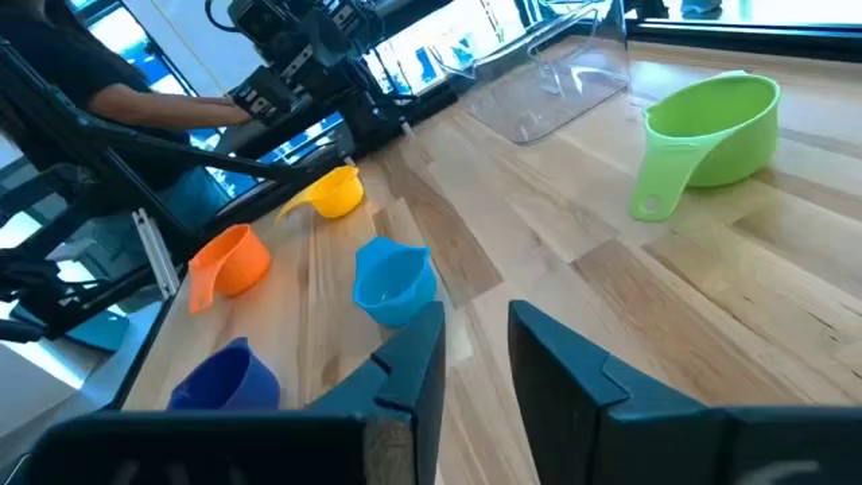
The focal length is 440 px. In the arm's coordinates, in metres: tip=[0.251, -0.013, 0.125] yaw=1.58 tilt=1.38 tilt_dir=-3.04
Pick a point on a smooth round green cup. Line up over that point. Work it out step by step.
Smooth round green cup: pixel (732, 142)
Where the gripper would land: below the picture
Offset right in the picture ≈ 0.145 m
Offset up in the picture ≈ 0.179 m
Picture right, in the arm's axes = (cos(yaw), sin(yaw)) = (cos(1.58), sin(1.58)) = (-0.009, 1.000)
Picture up, in the arm's axes = (-sin(yaw), cos(yaw)) = (-1.000, -0.009)
Move = offset right × picture right + offset up × picture up = 0.145 × (-0.009, 1.000) + 0.179 × (-1.000, -0.009) = (-0.180, 0.143) m
Goal = tip + move = (0.251, -0.013) + (-0.180, 0.143) = (0.071, 0.130) m
Distance to move = √((-0.180)² + 0.143²) = 0.230 m
Lined up before the move (within 0.02 m)? 0.230 ≥ 0.02, so no
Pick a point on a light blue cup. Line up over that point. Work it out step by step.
Light blue cup: pixel (396, 280)
Where the gripper would land: below the picture
Offset right in the picture ≈ -0.107 m
Offset up in the picture ≈ 0.206 m
Picture right, in the arm's axes = (cos(yaw), sin(yaw)) = (cos(1.58), sin(1.58)) = (-0.009, 1.000)
Picture up, in the arm's axes = (-sin(yaw), cos(yaw)) = (-1.000, -0.009)
Move = offset right × picture right + offset up × picture up = -0.107 × (-0.009, 1.000) + 0.206 × (-1.000, -0.009) = (-0.205, -0.109) m
Goal = tip + move = (0.251, -0.013) + (-0.205, -0.109) = (0.046, -0.122) m
Distance to move = √((-0.205)² + (-0.109)²) = 0.232 m
Lined up before the move (within 0.02 m)? 0.232 ≥ 0.02, so no
